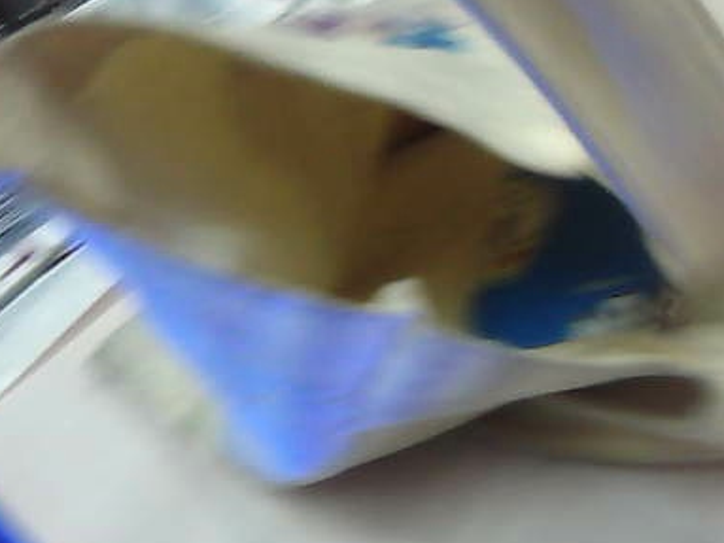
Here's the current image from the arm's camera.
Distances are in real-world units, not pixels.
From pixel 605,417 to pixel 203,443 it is 186 mm.
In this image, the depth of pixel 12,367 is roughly 537 mm.
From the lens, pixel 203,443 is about 370 mm away.
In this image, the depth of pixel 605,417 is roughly 254 mm.
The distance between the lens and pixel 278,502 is 315 mm.
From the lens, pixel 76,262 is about 596 mm away.
